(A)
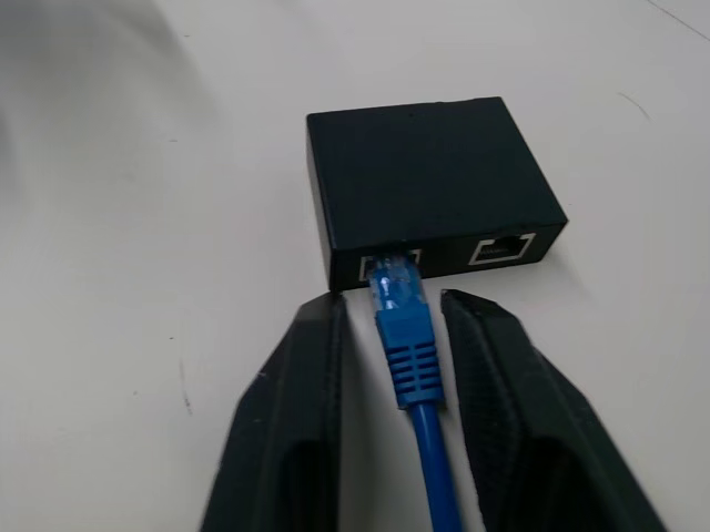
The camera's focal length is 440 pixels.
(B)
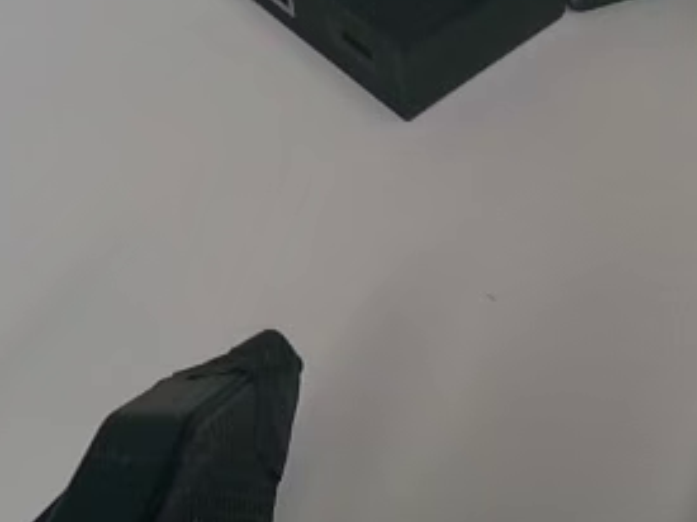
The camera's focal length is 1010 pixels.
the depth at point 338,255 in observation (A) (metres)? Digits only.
0.096
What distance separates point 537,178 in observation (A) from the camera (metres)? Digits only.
0.106
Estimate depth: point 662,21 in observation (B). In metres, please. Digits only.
0.208
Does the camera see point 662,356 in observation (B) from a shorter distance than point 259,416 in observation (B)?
No
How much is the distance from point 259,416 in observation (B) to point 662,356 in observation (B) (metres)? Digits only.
0.089
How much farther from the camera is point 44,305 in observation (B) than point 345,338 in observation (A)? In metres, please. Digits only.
0.082
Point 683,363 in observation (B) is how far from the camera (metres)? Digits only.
0.159
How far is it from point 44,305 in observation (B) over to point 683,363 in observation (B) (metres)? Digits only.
0.111
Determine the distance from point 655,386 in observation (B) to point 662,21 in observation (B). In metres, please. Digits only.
0.089
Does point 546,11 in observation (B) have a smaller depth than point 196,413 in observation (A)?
No
